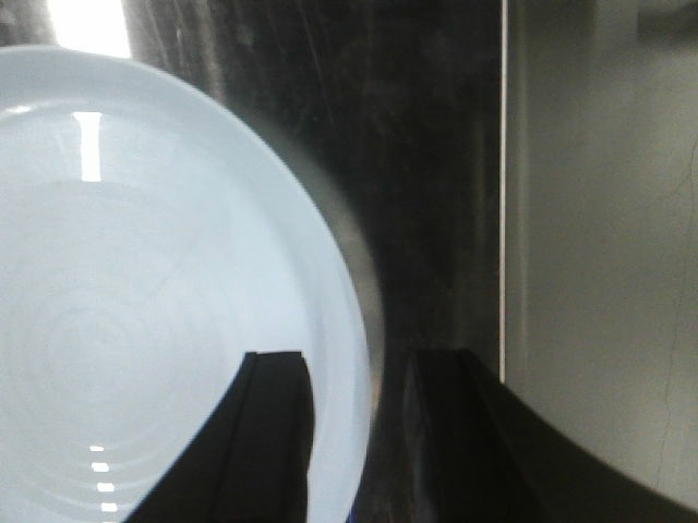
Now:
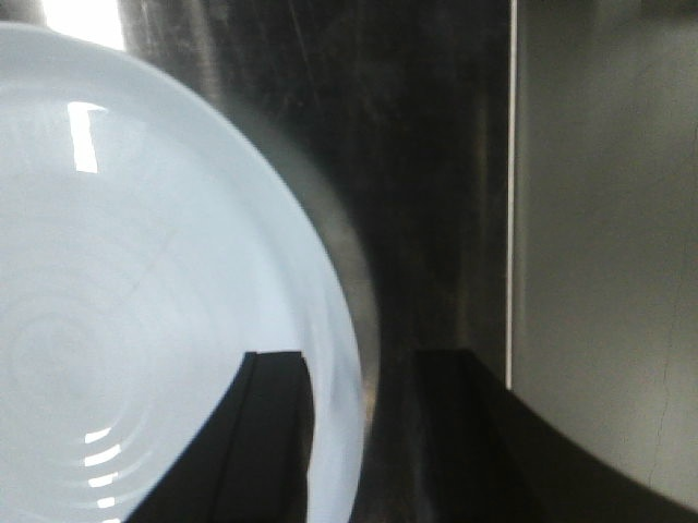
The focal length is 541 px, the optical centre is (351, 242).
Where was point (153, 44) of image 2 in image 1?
[185, 65]
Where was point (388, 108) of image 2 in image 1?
[394, 123]
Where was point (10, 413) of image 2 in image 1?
[44, 400]
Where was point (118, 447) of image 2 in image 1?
[144, 431]
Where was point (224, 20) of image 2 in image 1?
[249, 45]
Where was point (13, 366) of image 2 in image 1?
[49, 356]
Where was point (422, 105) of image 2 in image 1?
[424, 120]
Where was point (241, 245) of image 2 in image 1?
[260, 245]
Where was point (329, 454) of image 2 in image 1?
[339, 435]
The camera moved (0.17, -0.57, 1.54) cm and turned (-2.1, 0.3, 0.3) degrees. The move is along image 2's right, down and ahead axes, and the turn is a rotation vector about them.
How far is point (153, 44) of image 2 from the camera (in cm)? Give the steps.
In image 1: (185, 65)
Lens distortion: small
Corrected for the turn = (185, 65) rotated by (2.1, -0.3, -0.3) degrees = (179, 43)
Disparity in x = 179 - 153 = 26 px
Pixels from centre = 179 - 351 = -172 px
Depth = (focal length * move right - pixels from centre * move ahead) / disparity = (541 * 0.17 - (-172) * 1.54) / 26 = (91.97 - (-264.88)) / 26 = 356.85 / 26 = 13.7 cm
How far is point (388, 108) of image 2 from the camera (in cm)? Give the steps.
In image 1: (394, 123)
Lens distortion: small
Corrected for the turn = (394, 123) rotated by (2.1, -0.3, -0.3) degrees = (391, 102)
Disparity in y = 102 - 108 = -6 px, too small to triangulate
Estimated depth ~ 13.8 cm
